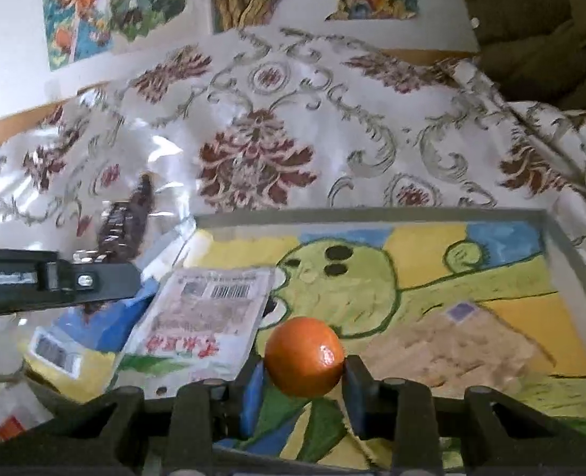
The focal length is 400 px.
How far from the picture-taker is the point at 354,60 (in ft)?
1.965

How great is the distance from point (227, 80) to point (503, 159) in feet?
1.407

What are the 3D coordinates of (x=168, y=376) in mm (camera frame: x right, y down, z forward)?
(-80, 87, 233)

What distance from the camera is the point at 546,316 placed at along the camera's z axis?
22.5 centimetres

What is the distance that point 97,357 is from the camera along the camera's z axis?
250 millimetres

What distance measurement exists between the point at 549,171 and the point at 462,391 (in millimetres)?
328

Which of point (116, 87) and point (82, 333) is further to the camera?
point (116, 87)

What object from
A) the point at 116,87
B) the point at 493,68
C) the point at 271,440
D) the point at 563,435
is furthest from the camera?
the point at 116,87

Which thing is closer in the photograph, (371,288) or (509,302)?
(509,302)

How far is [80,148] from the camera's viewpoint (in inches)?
21.61

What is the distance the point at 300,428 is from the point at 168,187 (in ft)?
1.128

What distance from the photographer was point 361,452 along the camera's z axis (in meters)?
0.169

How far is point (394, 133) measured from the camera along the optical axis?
1.606 ft

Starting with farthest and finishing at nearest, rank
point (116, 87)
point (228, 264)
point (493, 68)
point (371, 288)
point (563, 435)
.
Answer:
point (116, 87) > point (493, 68) > point (228, 264) > point (371, 288) > point (563, 435)

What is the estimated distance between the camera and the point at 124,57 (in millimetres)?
987

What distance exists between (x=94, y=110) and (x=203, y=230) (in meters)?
0.423

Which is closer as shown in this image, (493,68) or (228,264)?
(228,264)

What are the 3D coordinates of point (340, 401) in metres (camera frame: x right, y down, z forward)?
(0.026, 0.088, 0.199)

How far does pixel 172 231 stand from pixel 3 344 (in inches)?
8.01

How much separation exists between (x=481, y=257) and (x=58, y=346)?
331 mm

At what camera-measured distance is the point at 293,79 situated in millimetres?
575

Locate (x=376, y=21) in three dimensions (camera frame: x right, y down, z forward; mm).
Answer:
(210, -566, 897)

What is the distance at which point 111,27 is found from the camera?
95.0 centimetres
